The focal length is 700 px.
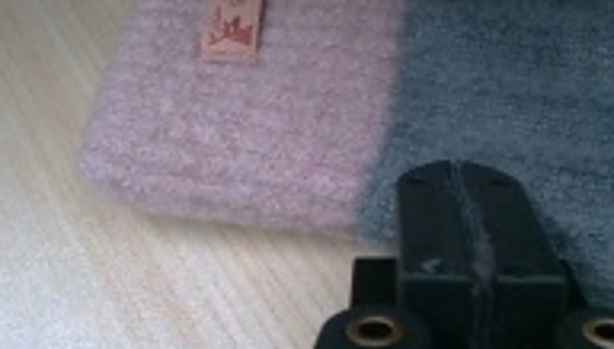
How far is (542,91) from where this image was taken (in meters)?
0.104

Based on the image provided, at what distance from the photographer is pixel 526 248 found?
0.077 meters

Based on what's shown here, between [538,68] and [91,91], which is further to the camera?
[91,91]

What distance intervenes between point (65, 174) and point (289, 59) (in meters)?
0.052

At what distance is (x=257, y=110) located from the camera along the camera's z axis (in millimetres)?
110

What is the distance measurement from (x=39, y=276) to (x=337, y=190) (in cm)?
6.1

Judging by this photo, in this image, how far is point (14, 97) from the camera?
0.149 metres

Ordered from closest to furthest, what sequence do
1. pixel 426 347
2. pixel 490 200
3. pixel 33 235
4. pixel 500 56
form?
pixel 426 347
pixel 490 200
pixel 500 56
pixel 33 235

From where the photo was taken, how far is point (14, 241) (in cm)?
13.3

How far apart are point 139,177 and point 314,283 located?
0.038m

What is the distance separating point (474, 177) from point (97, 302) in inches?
2.74

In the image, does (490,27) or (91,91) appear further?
(91,91)

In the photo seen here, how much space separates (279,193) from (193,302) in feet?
0.092

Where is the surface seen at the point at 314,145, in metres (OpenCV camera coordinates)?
(0.002, -0.004, 0.105)

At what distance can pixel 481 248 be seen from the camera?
0.078 m

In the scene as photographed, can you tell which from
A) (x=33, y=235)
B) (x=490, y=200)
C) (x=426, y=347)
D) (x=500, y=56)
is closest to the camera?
(x=426, y=347)

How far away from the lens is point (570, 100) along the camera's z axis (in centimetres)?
10.2

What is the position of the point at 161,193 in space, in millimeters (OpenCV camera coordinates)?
(-25, 3, 125)

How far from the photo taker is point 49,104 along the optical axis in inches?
5.75

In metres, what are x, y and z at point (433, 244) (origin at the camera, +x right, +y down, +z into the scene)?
(0.015, 0.008, 0.079)

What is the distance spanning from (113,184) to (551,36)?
8.0 cm

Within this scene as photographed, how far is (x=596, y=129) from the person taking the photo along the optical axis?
97 mm
